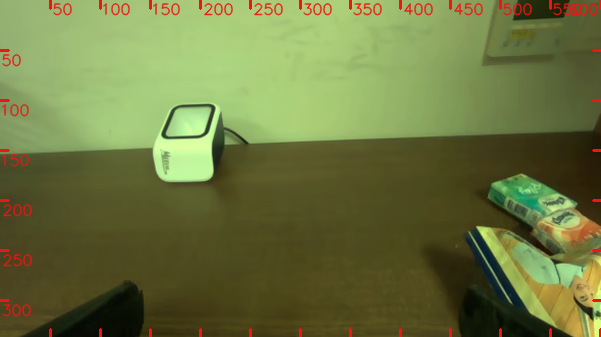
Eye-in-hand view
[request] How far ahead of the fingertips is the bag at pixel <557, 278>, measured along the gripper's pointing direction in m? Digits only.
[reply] 0.105
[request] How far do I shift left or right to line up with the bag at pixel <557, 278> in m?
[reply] 0.175 to the right
